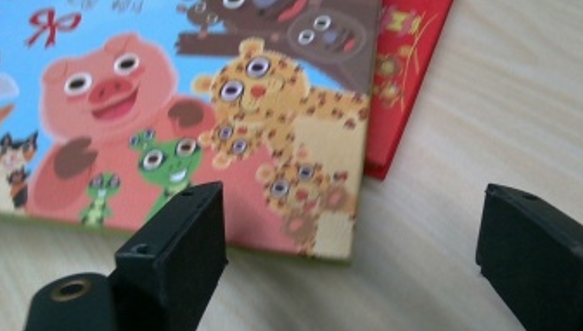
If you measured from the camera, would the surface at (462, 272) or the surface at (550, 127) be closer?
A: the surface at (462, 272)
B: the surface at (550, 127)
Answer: A
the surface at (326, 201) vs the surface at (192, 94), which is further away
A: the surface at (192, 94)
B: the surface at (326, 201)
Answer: A
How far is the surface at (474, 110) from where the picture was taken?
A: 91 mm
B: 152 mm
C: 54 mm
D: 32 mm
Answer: B
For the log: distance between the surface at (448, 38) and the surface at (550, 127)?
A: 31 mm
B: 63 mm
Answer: B
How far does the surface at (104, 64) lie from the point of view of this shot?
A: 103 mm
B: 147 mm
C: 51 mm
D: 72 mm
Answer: B
